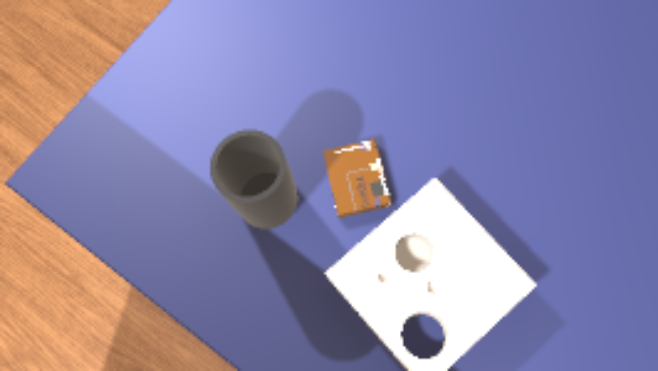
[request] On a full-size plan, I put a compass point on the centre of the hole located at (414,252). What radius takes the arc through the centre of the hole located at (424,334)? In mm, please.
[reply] 64
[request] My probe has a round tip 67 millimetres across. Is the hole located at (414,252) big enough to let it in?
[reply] No
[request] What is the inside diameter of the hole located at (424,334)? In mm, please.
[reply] 36
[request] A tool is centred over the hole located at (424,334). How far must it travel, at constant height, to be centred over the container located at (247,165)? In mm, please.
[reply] 174
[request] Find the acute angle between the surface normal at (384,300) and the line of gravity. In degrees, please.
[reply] 0
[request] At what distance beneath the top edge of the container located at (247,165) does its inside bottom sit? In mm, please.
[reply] 93
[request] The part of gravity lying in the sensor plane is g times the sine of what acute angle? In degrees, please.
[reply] 16
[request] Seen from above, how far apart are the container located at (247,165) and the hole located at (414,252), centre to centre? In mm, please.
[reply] 134
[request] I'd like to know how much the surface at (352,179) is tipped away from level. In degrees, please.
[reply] 0
